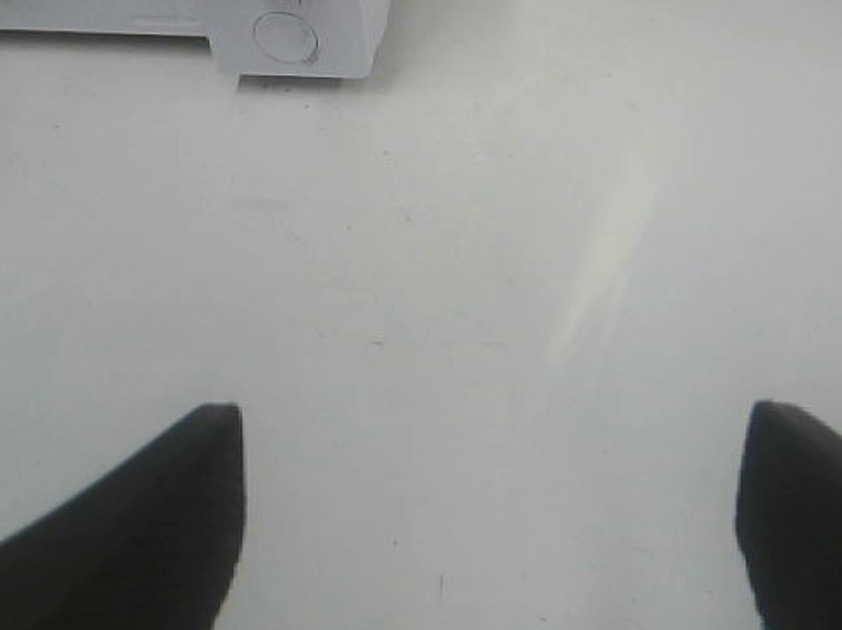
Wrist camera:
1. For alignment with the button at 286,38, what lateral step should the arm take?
112 millimeters to the left, more or less.
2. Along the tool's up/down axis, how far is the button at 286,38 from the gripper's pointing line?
Shift 4 millimeters up to line up.
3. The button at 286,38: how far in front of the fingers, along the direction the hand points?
About 405 millimeters, forward only.
